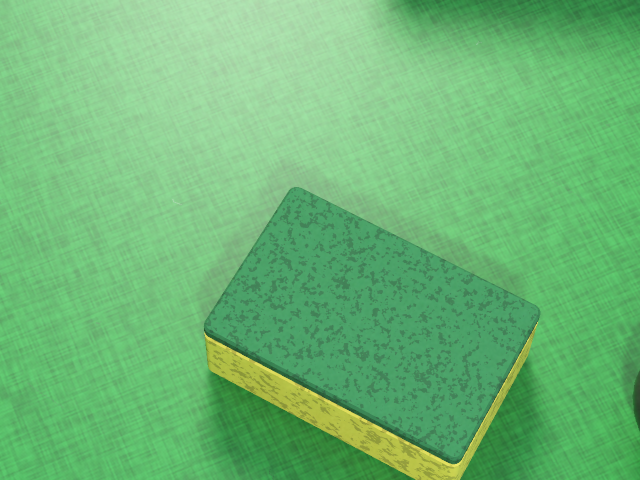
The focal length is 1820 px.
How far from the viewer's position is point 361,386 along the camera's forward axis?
663 mm

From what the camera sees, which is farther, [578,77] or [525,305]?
[578,77]

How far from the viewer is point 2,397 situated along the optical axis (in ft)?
2.303

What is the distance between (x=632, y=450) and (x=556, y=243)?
91 millimetres

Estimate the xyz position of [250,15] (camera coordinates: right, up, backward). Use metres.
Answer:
(-0.030, 0.096, -0.782)

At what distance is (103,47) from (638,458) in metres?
0.280

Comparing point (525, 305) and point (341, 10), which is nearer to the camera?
point (525, 305)

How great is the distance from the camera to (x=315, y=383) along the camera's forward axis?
663 millimetres

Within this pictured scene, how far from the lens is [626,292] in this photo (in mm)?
726

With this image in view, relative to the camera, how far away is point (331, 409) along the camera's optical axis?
2.204ft

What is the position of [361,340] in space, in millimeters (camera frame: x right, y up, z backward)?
(15, -37, -671)

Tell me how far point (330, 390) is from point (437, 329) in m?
0.046

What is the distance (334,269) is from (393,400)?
0.056 meters

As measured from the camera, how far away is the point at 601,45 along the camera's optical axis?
2.551ft

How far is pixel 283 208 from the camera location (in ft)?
2.278

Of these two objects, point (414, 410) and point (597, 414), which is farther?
point (597, 414)

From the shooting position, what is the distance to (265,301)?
2.221ft
